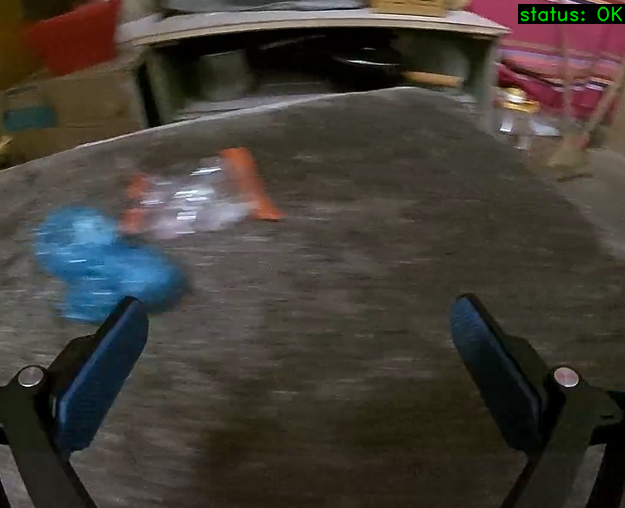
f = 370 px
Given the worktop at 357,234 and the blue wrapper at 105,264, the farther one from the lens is the worktop.
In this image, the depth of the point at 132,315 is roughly 9.7 centimeters.
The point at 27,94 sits 52.8 centimeters from the camera.
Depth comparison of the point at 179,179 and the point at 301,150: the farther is the point at 301,150.
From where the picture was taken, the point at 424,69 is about 77.9 centimeters away.
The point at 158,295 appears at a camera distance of 20.1 centimeters.
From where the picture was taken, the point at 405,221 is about 26.5 centimeters away.
